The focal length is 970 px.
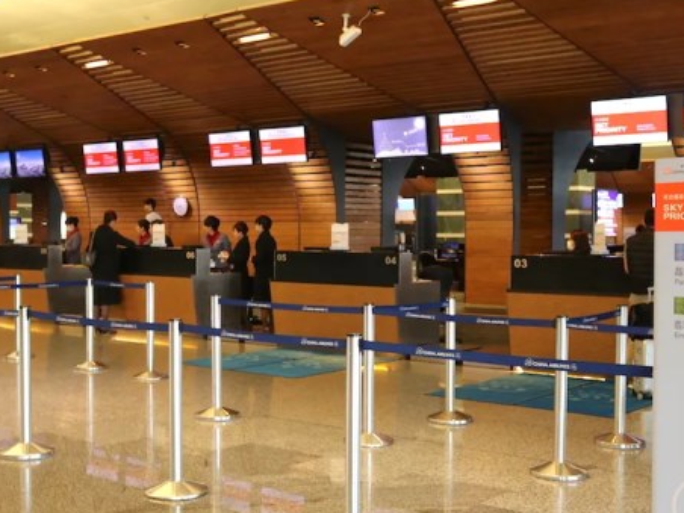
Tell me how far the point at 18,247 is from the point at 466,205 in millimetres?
6844

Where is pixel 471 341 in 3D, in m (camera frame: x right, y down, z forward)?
(1.56, 1.02, 11.55)

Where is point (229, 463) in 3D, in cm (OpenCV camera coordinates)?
(-66, 122, 569)

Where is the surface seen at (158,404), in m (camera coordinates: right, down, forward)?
(-1.42, 1.15, 7.53)

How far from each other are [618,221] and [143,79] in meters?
14.0

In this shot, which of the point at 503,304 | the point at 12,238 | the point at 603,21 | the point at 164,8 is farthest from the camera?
the point at 12,238

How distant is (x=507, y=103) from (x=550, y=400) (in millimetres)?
5731

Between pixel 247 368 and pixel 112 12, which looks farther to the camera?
pixel 112 12

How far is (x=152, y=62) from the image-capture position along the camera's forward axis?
42.4 ft

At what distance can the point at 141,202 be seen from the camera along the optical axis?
18195mm

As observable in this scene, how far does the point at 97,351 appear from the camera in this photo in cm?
1069

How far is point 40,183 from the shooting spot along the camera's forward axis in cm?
2202

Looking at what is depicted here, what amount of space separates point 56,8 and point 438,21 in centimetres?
495

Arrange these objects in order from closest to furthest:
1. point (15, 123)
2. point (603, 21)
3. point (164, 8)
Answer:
point (603, 21)
point (164, 8)
point (15, 123)

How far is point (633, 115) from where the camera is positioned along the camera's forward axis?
11268 millimetres

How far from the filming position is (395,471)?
18.1 ft

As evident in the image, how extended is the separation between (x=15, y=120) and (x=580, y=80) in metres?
10.6

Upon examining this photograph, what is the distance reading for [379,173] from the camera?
1575cm

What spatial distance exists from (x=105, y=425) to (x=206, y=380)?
82.3 inches

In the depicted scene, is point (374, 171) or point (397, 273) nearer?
point (397, 273)

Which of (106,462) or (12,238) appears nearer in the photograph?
(106,462)

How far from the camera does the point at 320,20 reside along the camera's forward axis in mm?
10371

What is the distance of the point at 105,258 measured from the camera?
1284 cm
